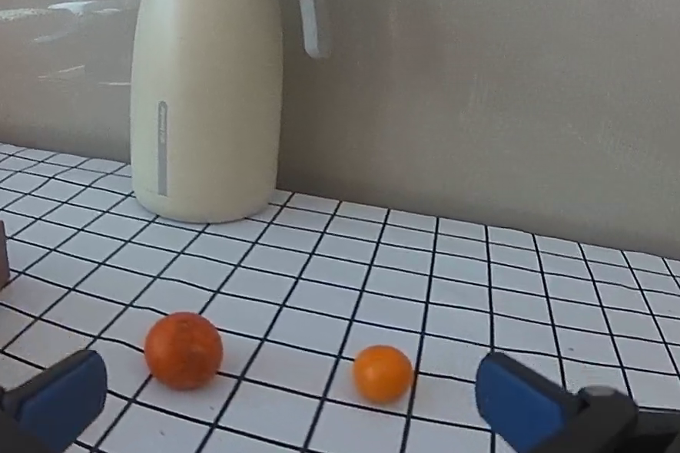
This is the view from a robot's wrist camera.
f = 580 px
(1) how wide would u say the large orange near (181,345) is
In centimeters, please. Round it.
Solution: about 4 centimetres
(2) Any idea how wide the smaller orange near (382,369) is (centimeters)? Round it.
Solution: about 3 centimetres
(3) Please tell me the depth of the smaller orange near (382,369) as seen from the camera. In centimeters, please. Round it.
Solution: about 29 centimetres
